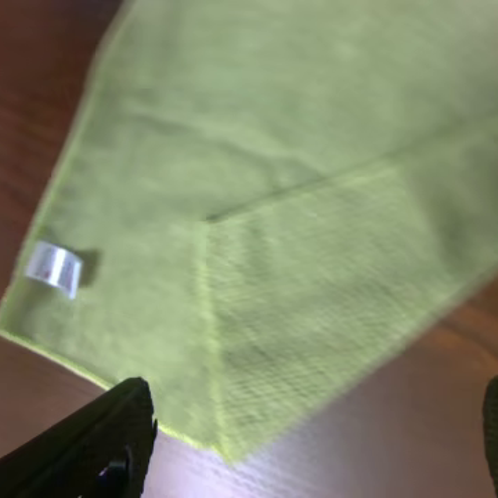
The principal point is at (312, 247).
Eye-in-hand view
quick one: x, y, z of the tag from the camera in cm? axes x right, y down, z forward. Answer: (-15.0, 1.3, 26.0)
